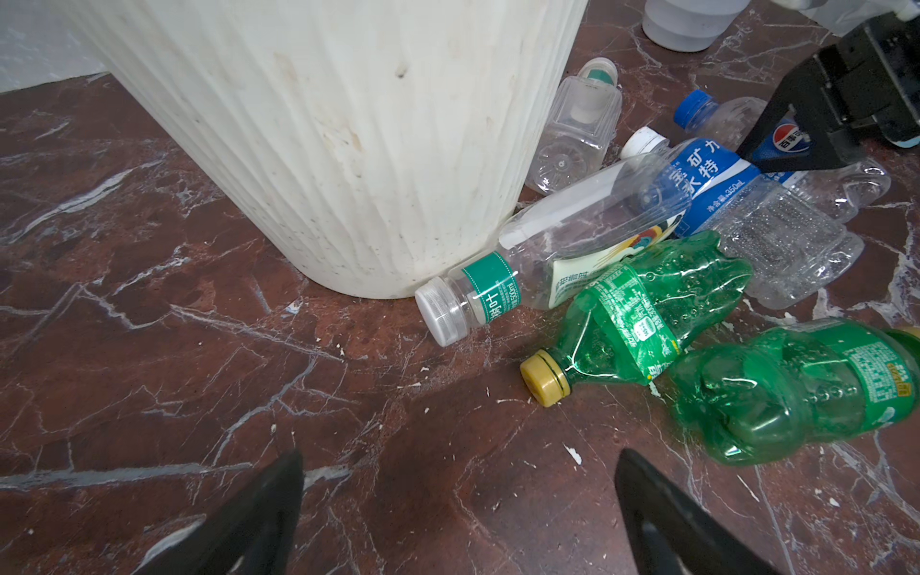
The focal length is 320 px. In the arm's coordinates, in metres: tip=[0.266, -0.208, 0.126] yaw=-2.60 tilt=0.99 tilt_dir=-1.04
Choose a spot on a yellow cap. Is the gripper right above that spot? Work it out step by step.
Yellow cap: pixel (544, 378)
Going straight down, the gripper lands at: (449, 479)
Gap right in the image: about 0.056 m
Gap up in the image: about 0.049 m
Image right, in the arm's axes = (cos(yaw), sin(yaw)) = (cos(-2.60), sin(-2.60)) = (-0.857, -0.516)
Image up, in the arm's axes = (-sin(yaw), cos(yaw)) = (0.516, -0.857)
Move = gap right * image right + gap up * image up = 0.056 * (-0.857, -0.516) + 0.049 * (0.516, -0.857) = (-0.023, -0.071) m
Target = tip + move = (0.266, -0.208) + (-0.023, -0.071) = (0.243, -0.279) m
Length of the move = sqrt((-0.023)^2 + (-0.071)^2) = 0.075 m
Lined up (within 0.02 m)? 0.075 >= 0.02, so no
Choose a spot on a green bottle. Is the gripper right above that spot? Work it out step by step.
Green bottle: pixel (672, 290)
Going straight down, the gripper lands at: (449, 479)
Gap right in the image: about 0.143 m
Gap up in the image: about 0.098 m
Image right, in the arm's axes = (cos(yaw), sin(yaw)) = (cos(-2.60), sin(-2.60)) = (-0.857, -0.516)
Image up, in the arm's axes = (-sin(yaw), cos(yaw)) = (0.516, -0.857)
Move = gap right * image right + gap up * image up = 0.143 * (-0.857, -0.516) + 0.098 * (0.516, -0.857) = (-0.072, -0.158) m
Target = tip + move = (0.266, -0.208) + (-0.072, -0.158) = (0.194, -0.366) m
Length of the move = sqrt((-0.072)^2 + (-0.158)^2) = 0.174 m
Lined up (within 0.02 m)? 0.174 >= 0.02, so no
